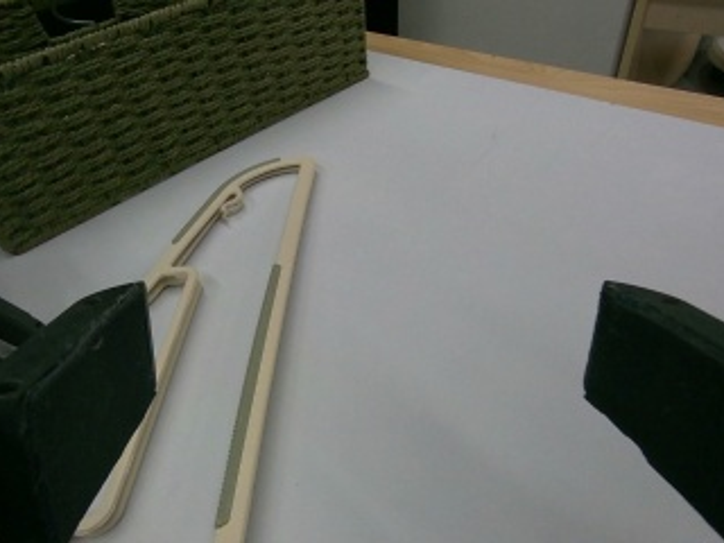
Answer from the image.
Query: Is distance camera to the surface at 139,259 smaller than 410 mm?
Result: Yes.
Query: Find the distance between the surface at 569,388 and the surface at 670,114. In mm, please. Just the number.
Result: 323
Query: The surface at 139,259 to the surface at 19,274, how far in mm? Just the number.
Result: 88
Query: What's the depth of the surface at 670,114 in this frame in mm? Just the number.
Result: 433
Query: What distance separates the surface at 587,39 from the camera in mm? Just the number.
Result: 1364
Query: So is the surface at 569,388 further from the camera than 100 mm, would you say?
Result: Yes.
